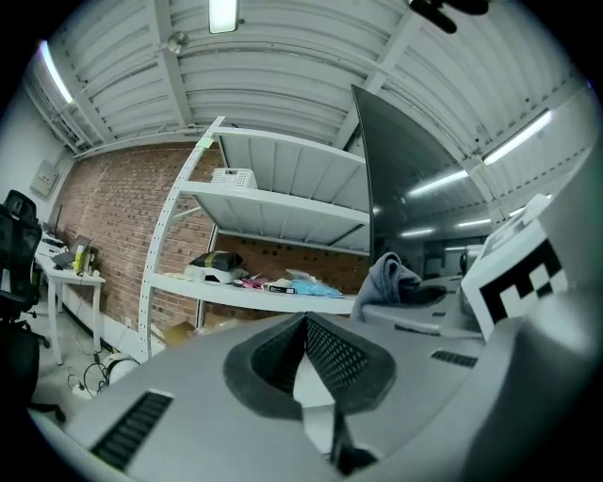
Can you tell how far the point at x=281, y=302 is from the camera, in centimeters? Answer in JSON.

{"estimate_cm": 49.2}

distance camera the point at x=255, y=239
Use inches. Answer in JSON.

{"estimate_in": 45.8}

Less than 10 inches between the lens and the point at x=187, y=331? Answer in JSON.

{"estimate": false}

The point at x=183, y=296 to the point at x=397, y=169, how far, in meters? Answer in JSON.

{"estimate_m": 1.456}

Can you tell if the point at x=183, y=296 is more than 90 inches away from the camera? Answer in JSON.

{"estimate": false}

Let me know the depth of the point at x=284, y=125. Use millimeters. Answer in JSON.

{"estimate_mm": 1474}

